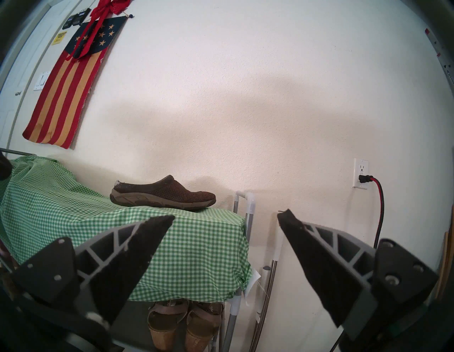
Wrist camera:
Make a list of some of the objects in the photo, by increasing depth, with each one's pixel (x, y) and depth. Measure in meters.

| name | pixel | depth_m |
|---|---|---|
| metal pole | [235, 302] | 0.265 |
| metal pole | [249, 219] | 0.280 |
| brown wedge sandal | [163, 318] | 0.299 |
| brown wedge sandal | [204, 320] | 0.299 |
| brown slip-on shoe | [167, 192] | 0.403 |
| metal pole | [255, 342] | 0.483 |
| metal pole | [266, 270] | 0.531 |
| white wall outlet | [361, 166] | 0.605 |

